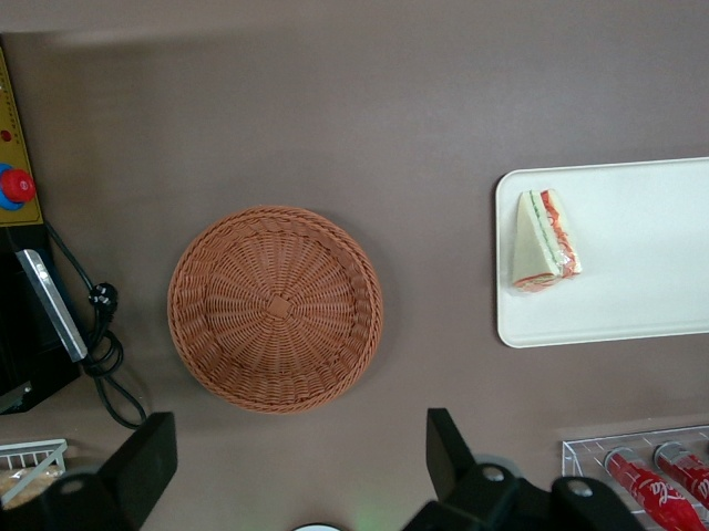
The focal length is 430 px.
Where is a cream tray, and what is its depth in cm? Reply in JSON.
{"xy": [632, 299], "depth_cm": 65.3}
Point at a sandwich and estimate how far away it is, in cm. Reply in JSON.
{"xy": [545, 241], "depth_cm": 57.0}
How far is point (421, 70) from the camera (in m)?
0.593
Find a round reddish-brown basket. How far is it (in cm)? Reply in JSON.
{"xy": [275, 308], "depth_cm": 62.9}
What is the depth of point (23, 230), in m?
0.556
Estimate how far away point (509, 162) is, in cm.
61.7
